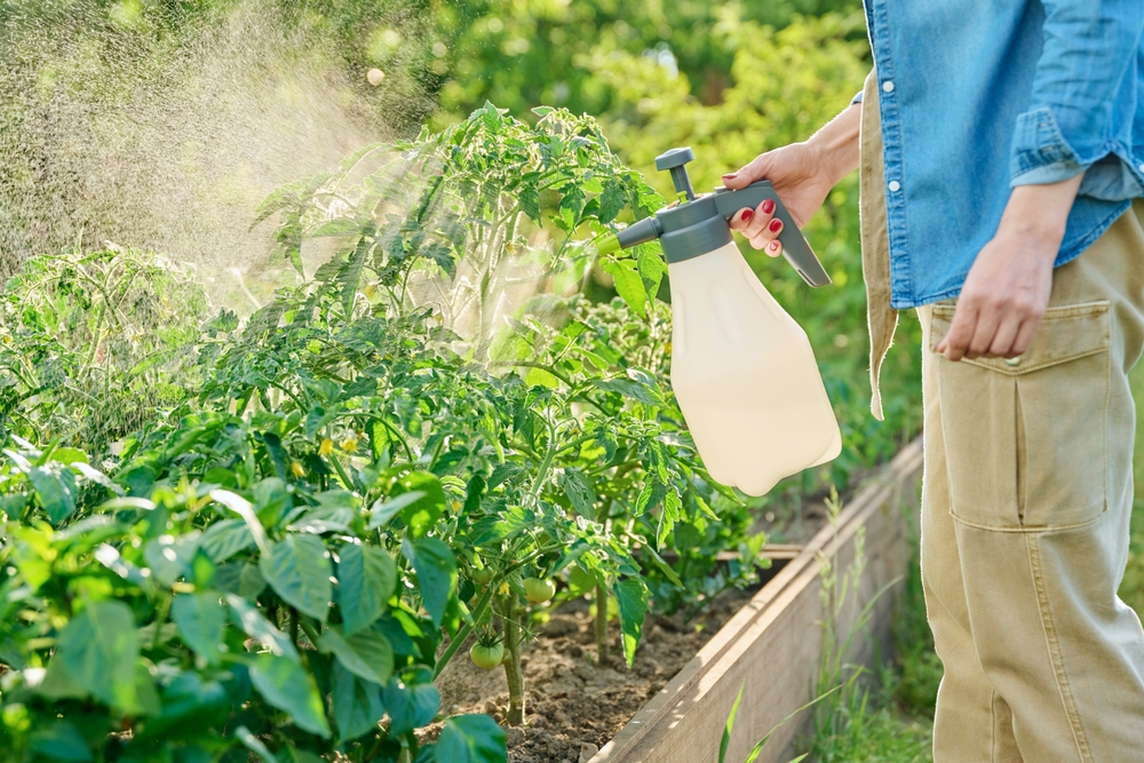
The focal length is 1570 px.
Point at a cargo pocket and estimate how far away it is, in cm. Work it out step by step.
Position in the image: (1029, 423)
Edge pixels: (1006, 529), (1056, 307)
Size in pixels = sqrt((1056 - 1006)**2 + (529 - 307)**2) = 228 px
Actual size ~ 18.5 cm
Depth = focal length * actual size / size in pixels = 1570 * 18.5 / 228 = 127.4 cm
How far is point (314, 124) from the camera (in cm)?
180.6
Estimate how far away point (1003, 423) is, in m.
1.286
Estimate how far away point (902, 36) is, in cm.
133.5
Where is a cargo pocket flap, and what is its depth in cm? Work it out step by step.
Position in the image: (1049, 336)
Edge pixels: (930, 343), (1109, 332)
Size in pixels = sqrt((1109 - 930)**2 + (343 - 332)**2) = 179 px
Actual size ~ 14.3 cm
Depth = focal length * actual size / size in pixels = 1570 * 14.3 / 179 = 125.4 cm
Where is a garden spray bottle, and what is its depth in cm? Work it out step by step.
Position in the image: (738, 338)
Edge pixels: (680, 149), (779, 478)
Size in pixels = sqrt((779 - 680)**2 + (478 - 149)**2) = 344 px
Actual size ~ 30.3 cm
Depth = focal length * actual size / size in pixels = 1570 * 30.3 / 344 = 138.3 cm
